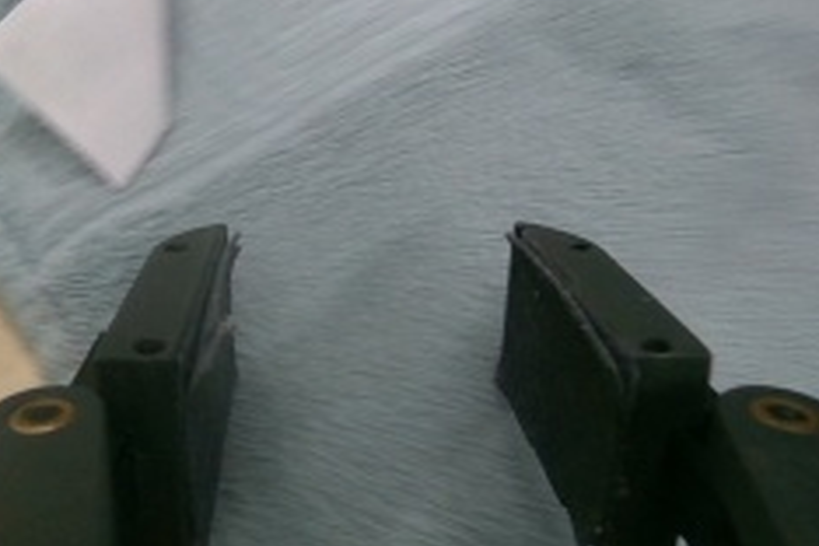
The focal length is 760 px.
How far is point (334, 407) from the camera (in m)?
0.105
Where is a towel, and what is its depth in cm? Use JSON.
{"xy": [656, 36], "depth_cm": 18.2}
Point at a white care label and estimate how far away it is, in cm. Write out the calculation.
Position in the image: (71, 54)
Endpoints: (10, 12), (164, 7)
Span in the image = √((164 - 10)² + (12 - 7)²) = 154 px
True span ≈ 2.9 cm
Distance = focal length × true span / span in the image = 760 × 2.9 / 154 = 14.3 cm
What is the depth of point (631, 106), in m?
0.169
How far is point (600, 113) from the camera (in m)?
0.167
